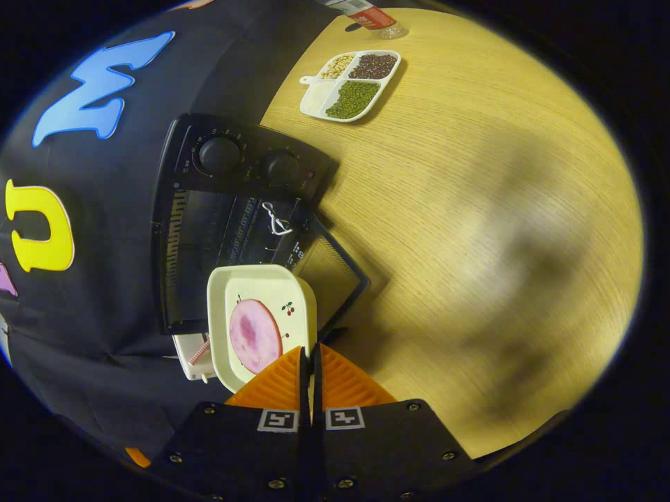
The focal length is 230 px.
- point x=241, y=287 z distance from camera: 196 mm
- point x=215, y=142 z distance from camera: 141 mm
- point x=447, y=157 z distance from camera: 166 mm
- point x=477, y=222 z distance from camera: 153 mm
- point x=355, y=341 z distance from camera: 239 mm
